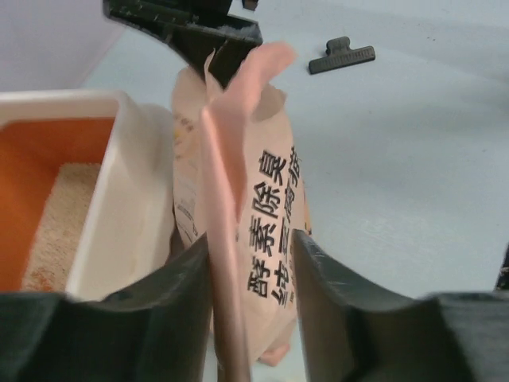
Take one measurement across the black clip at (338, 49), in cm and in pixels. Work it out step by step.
Physical span ≈ 4.6 cm
Edge pixels: (336, 38), (343, 67)
Span in pixels = √((343 - 336)² + (67 - 38)²) = 30 px
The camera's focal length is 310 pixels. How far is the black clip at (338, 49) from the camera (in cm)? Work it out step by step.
Depth = focal length × physical span / span in pixels = 310 × 4.6 / 30 = 47.5 cm
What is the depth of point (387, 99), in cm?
44.9
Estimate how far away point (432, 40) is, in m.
0.472
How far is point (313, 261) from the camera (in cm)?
10.1
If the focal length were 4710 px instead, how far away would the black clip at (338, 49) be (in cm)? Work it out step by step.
Depth = focal length × physical span / span in pixels = 4710 × 4.6 / 30 = 722.2 cm
